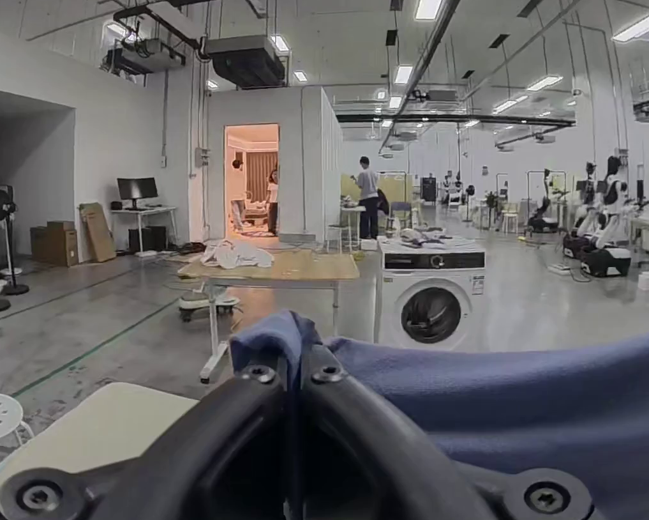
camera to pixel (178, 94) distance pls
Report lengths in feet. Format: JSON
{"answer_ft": 19.4}

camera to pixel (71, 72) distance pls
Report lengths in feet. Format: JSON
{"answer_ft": 12.6}

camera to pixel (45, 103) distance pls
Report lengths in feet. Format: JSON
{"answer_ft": 11.9}

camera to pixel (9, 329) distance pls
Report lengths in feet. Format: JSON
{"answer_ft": 7.4}

